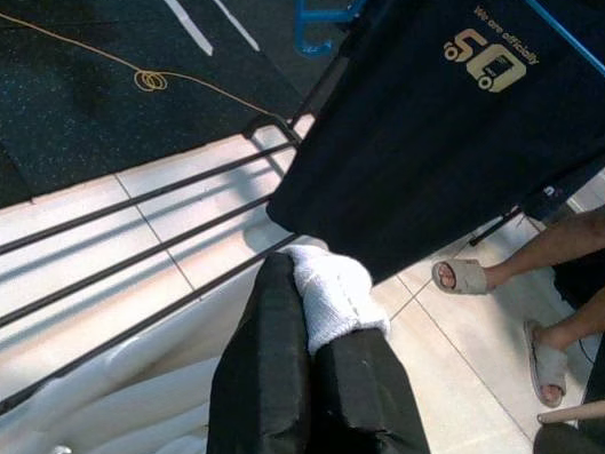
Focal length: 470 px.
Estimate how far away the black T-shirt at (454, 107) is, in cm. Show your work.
Real size ~ 47.7 cm
Edge pixels: (343, 43), (585, 182)
Apparent size = sqrt((585 - 343)**2 + (182 - 43)**2) = 279 px
Distance = focal length * real size / apparent size = 470 * 47.7 / 279 = 80.4 cm
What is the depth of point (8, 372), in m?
0.72
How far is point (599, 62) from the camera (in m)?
0.62
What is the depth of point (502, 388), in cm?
134.4
